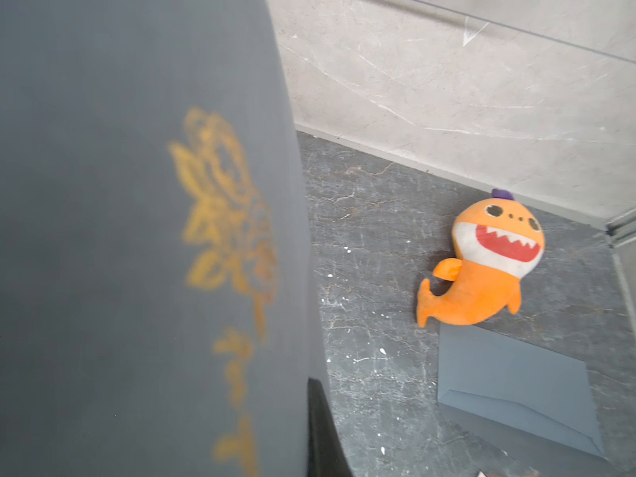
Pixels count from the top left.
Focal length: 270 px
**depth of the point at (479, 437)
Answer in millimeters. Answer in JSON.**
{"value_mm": 344}

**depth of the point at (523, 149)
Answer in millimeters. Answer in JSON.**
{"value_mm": 493}

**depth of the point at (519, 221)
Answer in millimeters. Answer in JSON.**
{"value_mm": 390}

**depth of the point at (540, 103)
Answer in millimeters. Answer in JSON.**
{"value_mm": 426}

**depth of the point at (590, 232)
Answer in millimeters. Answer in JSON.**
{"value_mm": 532}

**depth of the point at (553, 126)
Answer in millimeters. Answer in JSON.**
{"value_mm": 449}

